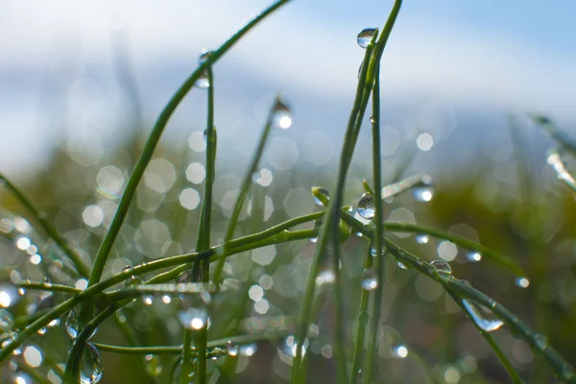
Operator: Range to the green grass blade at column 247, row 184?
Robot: 10.9 centimeters
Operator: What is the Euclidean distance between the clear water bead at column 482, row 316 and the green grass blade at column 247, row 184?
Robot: 3.3 centimeters
